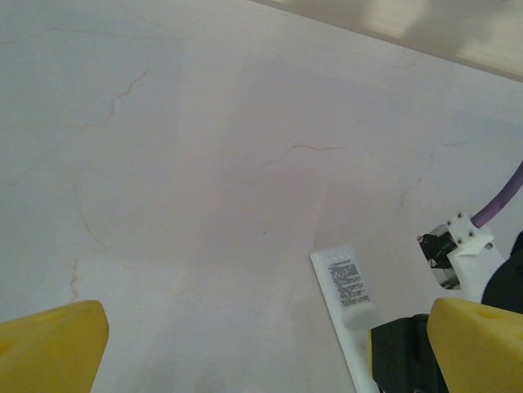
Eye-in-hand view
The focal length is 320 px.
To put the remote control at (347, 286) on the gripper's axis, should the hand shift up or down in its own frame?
down
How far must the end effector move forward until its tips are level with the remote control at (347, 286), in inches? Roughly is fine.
7 in
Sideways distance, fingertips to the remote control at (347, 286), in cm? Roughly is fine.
8 cm to the right
